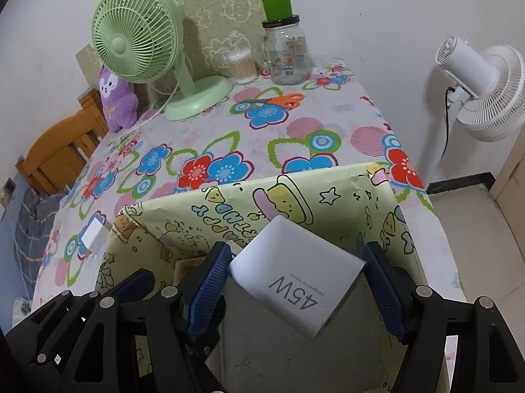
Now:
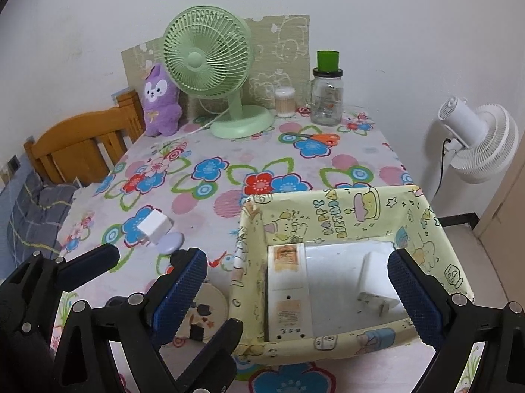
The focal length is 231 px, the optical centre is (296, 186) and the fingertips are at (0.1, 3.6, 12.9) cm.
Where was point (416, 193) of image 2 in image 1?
[374, 179]
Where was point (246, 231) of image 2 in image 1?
[112, 258]
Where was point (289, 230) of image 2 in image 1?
[187, 243]
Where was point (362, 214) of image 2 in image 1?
[282, 219]
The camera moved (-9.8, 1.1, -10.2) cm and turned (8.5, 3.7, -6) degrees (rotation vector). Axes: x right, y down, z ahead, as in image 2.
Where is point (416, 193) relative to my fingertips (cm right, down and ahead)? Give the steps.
Same point in image 1: (374, 179)
Lens distortion: too large to triangulate
Depth ≈ 23.4 cm
Right of the camera ≈ 13.4 cm
Down from the camera ≈ 0.8 cm
From the fingertips = (right, down, depth) - fingertips = (13.4, 0.8, 23.4) - (0.1, 3.6, 12.9) = (13.3, -2.8, 10.5) cm
Between the fingers? no
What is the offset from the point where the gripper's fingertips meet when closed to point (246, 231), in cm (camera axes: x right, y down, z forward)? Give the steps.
Same point in image 1: (112, 258)
Lens distortion: too large to triangulate
Depth ≈ 20.5 cm
Right of the camera ≈ -4.6 cm
Down from the camera ≈ 4.1 cm
From the fingertips = (right, down, depth) - fingertips = (-4.6, 4.1, 20.5) - (0.1, 3.6, 12.9) = (-4.7, 0.5, 7.6) cm
Between the fingers? no
